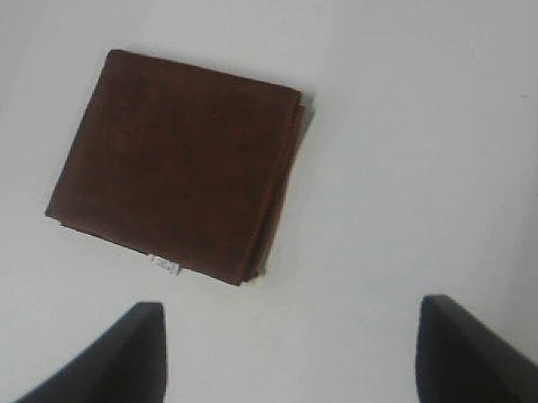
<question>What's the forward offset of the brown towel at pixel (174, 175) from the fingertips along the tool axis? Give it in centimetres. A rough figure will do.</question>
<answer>30 cm</answer>
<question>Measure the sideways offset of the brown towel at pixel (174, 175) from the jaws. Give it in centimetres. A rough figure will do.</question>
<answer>Left 8 cm</answer>
